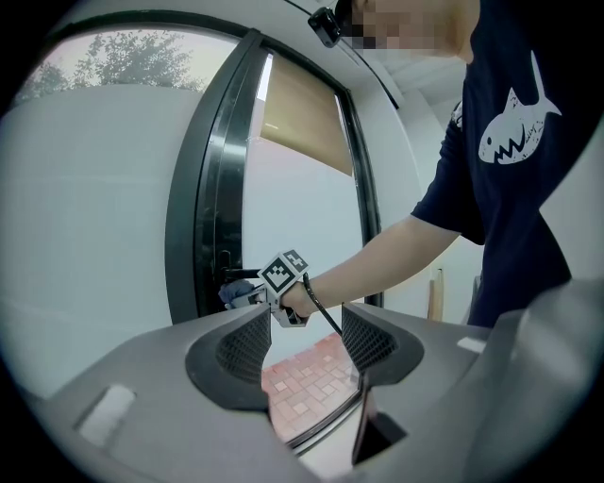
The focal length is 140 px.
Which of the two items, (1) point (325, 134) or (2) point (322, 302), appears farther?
(1) point (325, 134)

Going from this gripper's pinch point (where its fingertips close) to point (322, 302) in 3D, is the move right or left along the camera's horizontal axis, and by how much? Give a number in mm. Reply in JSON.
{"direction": "right", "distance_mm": 31}

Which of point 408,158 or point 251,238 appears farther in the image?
point 408,158

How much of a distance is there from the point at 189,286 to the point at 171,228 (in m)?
0.130

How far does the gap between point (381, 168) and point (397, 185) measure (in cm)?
14.6

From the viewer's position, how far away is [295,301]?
0.277 m

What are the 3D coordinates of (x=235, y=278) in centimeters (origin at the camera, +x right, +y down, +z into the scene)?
(-16.9, 9.7, 33.2)

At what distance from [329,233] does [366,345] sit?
22.09 inches

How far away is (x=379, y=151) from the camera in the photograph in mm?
734

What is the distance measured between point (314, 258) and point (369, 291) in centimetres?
31.8

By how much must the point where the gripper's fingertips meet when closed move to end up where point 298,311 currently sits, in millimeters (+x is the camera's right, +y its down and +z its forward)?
(-17, 101, 178)

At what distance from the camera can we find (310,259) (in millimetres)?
541

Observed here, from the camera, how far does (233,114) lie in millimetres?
346

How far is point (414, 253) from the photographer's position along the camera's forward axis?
0.215m

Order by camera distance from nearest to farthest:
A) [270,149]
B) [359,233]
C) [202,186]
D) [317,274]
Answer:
1. [202,186]
2. [270,149]
3. [317,274]
4. [359,233]

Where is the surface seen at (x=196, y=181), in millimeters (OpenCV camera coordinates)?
(-249, -138, 275)

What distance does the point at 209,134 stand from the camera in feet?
0.966

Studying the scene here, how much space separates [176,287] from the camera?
23.7 centimetres

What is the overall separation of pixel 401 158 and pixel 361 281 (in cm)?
82.9

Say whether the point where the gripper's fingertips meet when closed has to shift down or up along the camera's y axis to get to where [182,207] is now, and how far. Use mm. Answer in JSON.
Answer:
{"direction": "up", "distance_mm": 126}

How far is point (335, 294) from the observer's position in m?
0.261

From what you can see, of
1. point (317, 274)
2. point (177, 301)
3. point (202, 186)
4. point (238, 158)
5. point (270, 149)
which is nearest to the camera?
point (177, 301)

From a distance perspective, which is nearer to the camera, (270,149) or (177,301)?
(177,301)

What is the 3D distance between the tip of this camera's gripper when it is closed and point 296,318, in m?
0.221

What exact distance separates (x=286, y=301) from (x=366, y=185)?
2.642ft

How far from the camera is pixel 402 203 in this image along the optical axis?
0.686 meters

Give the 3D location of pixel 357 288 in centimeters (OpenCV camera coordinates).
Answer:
(10.1, 9.0, 24.9)
